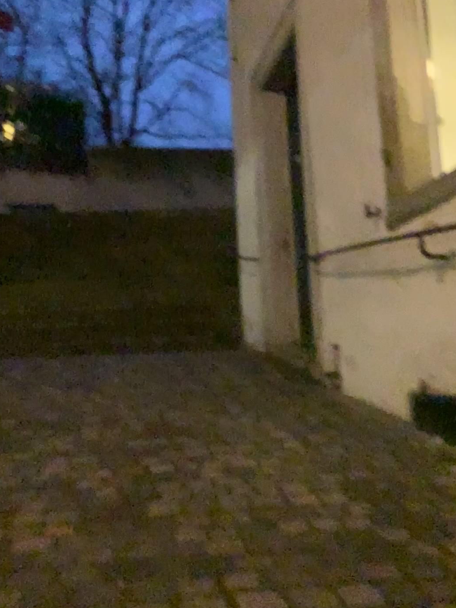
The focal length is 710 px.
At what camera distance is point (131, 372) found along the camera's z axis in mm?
4987

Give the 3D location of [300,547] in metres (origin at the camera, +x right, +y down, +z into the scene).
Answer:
(0.18, 0.61, 1.81)

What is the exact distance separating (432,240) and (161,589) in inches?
75.3

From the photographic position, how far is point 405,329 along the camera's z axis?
3.22m

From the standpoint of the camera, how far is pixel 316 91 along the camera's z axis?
4.33 m

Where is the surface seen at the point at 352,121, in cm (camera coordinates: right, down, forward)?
(68, -99, 381)

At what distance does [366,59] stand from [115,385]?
246cm

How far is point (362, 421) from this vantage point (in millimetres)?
3353

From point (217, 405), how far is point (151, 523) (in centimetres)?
177

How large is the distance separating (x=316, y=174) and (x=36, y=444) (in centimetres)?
239

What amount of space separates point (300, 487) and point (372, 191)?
74.0 inches

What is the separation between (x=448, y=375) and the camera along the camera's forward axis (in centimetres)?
282

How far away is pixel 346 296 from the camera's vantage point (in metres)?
4.07

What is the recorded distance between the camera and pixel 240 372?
489 cm

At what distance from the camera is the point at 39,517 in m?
2.10

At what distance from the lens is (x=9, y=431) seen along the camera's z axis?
3.28 m

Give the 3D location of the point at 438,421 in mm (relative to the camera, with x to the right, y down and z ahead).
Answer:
(857, 478, 2915)
